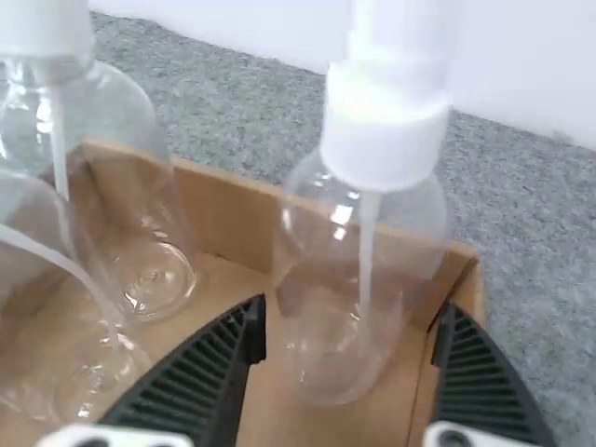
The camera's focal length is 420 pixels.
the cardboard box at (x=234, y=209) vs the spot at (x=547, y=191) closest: The cardboard box at (x=234, y=209)
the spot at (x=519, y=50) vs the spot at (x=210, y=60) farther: The spot at (x=210, y=60)
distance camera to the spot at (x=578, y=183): 24 cm
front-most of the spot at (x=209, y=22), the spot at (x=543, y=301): The spot at (x=543, y=301)
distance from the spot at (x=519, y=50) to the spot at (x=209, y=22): 22 cm
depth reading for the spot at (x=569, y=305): 19 cm
